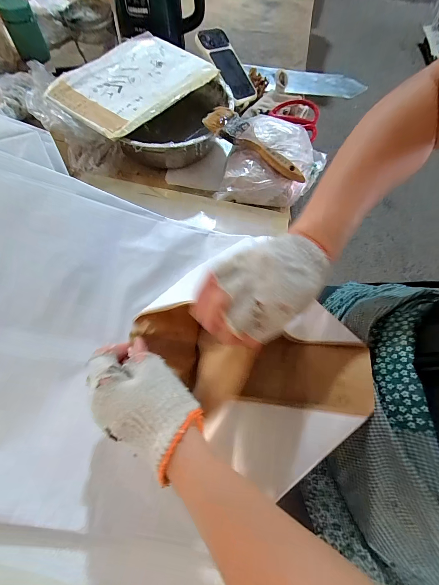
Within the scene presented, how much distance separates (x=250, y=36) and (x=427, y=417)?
92.3 centimetres

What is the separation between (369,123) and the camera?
272mm

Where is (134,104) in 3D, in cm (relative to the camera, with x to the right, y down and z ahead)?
(-13.5, -29.7, 42.5)

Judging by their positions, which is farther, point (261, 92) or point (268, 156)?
point (261, 92)

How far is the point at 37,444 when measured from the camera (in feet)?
0.951

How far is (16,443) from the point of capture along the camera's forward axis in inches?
11.28

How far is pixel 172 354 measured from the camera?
0.996 feet

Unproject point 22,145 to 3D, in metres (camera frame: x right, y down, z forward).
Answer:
(-0.260, -0.194, 0.355)

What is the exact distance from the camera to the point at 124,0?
0.544 metres

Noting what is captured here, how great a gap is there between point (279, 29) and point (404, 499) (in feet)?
3.414

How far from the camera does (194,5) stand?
558 millimetres

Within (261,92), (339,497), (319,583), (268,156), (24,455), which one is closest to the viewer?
(319,583)

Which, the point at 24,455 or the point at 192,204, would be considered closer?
the point at 24,455

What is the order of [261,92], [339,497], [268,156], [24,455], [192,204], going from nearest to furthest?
[24,455] → [339,497] → [268,156] → [192,204] → [261,92]

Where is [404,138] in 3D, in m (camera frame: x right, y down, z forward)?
(0.181, -0.151, 0.263)

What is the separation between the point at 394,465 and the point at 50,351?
15.19 inches

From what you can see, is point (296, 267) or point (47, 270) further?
point (47, 270)

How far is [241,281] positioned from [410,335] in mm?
202

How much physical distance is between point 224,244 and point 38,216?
24.3 cm

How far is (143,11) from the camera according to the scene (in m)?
0.543

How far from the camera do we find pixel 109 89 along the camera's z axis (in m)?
0.441

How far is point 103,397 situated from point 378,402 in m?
0.264

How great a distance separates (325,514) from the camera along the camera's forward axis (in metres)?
0.348
